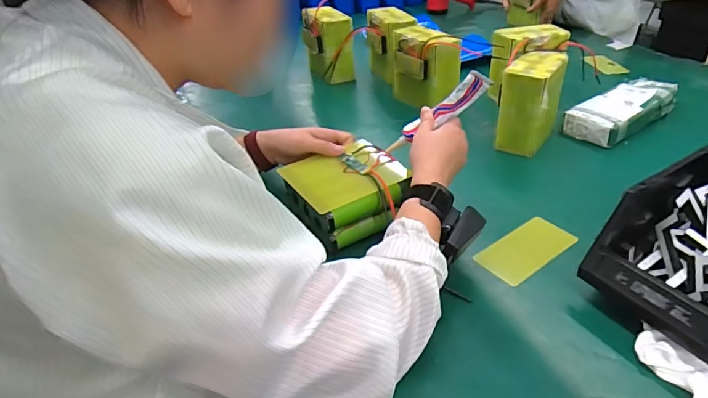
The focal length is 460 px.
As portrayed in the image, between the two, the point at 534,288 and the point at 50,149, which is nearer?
the point at 50,149

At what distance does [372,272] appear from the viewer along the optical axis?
399 millimetres

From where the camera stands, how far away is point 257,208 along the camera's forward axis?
0.356 metres

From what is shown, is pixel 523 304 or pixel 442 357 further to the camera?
pixel 523 304

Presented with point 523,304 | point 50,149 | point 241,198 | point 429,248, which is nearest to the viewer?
point 50,149

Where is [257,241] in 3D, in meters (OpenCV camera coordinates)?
(-0.070, 0.032, 0.355)

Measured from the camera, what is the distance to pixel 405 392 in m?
0.430

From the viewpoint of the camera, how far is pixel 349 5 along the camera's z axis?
1584 mm

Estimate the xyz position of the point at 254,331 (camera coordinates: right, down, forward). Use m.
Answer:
(-0.064, 0.089, 0.319)

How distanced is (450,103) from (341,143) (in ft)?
0.610

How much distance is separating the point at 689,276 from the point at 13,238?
1.907ft

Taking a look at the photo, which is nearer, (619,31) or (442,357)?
(442,357)

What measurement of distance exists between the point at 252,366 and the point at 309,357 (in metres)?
0.050

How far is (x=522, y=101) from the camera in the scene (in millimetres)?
710

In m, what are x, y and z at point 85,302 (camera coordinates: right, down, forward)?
(-0.168, 0.067, 0.319)

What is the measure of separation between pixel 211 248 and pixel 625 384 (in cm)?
38.9

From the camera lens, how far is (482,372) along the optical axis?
437 mm

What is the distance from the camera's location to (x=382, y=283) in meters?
0.401

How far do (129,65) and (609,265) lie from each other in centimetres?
49.5

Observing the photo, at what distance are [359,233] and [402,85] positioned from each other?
0.481m

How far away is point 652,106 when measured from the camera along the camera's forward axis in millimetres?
784

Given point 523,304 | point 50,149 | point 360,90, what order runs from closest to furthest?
point 50,149
point 523,304
point 360,90

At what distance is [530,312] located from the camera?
494 mm
